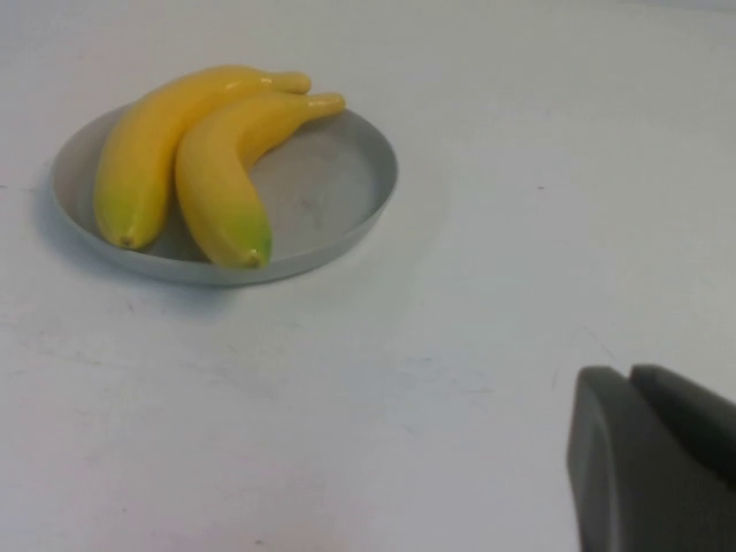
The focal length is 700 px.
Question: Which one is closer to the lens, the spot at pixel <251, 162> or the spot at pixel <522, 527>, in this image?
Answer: the spot at pixel <522, 527>

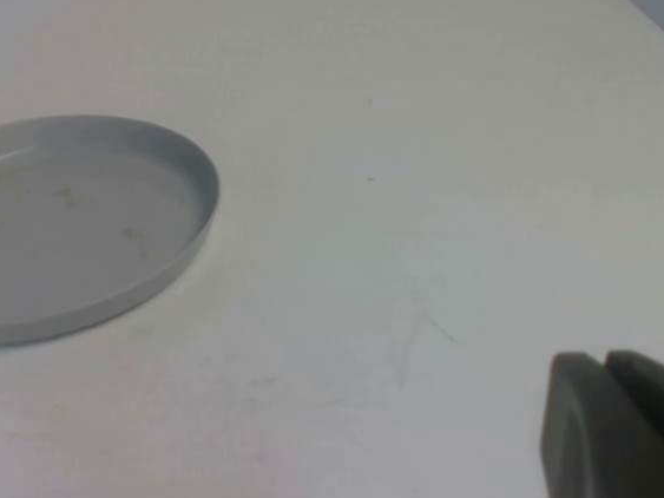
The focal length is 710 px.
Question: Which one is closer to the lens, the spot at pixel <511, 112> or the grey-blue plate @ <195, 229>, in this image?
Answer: the grey-blue plate @ <195, 229>

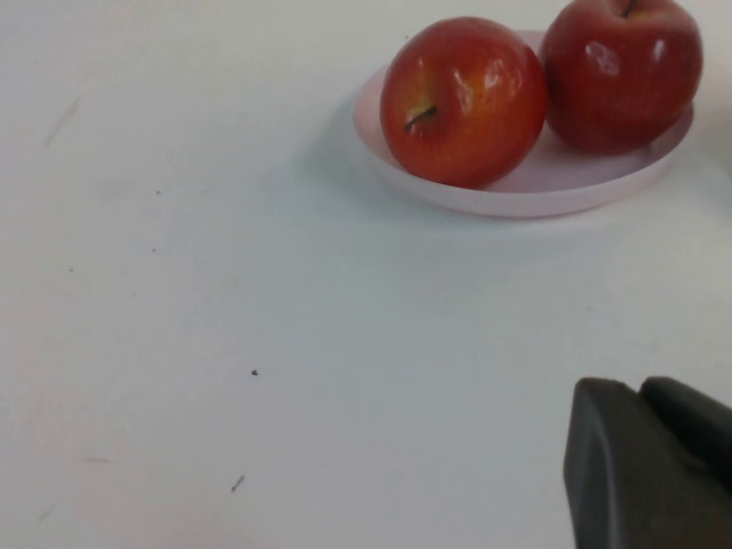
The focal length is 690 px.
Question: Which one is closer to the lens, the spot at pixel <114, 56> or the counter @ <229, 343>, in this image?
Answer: the counter @ <229, 343>

